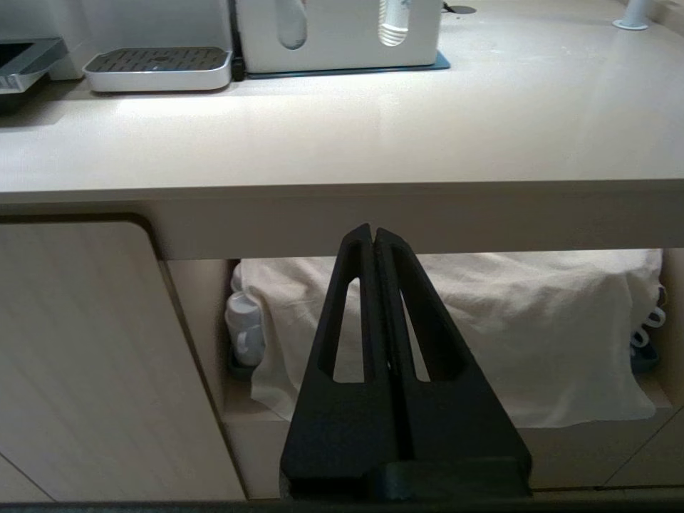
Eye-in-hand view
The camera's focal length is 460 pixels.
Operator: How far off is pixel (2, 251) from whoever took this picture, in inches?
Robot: 19.1in
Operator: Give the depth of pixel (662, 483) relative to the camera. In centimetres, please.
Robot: 106.4cm
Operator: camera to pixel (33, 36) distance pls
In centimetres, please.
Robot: 59.2cm
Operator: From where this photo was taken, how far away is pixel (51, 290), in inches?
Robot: 20.7in
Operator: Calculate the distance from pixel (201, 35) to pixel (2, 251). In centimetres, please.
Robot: 38.6cm
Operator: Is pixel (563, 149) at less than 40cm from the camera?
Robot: no
